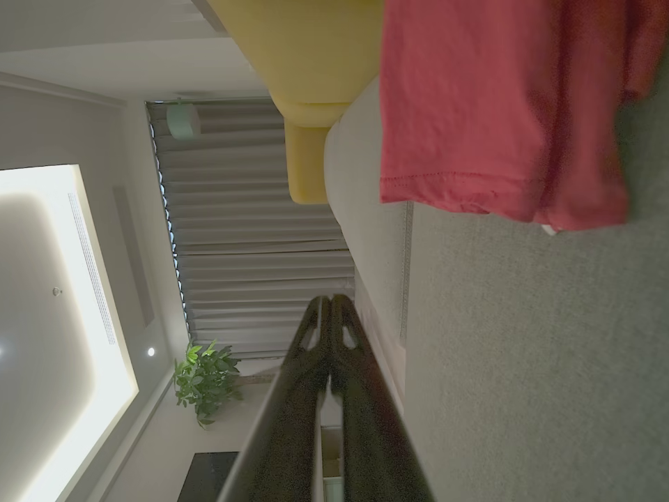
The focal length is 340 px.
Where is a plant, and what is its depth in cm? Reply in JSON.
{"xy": [204, 378], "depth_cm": 323.1}
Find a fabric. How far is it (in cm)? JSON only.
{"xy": [374, 222], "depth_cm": 68.3}
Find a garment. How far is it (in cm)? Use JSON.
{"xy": [511, 75], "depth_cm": 12.4}
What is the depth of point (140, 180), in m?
3.40
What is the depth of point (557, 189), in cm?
12.6
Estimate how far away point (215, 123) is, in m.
3.29
